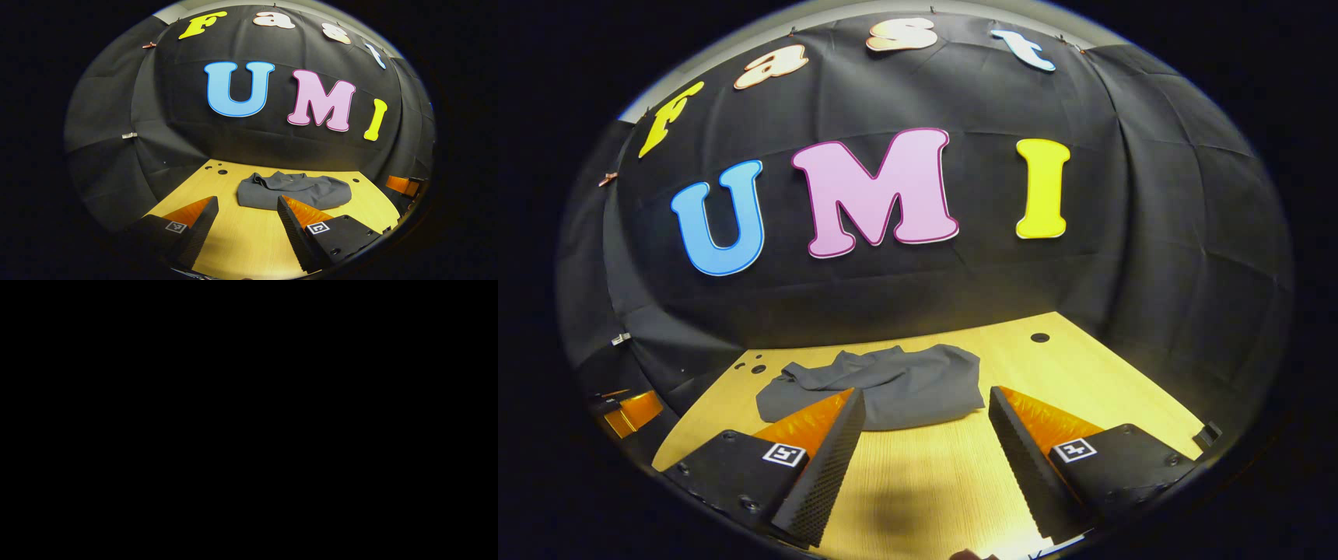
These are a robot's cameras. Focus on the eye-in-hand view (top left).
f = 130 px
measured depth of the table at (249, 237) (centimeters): 26.1
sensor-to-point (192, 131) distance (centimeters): 65.7
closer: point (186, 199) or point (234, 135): point (186, 199)
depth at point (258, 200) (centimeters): 41.8
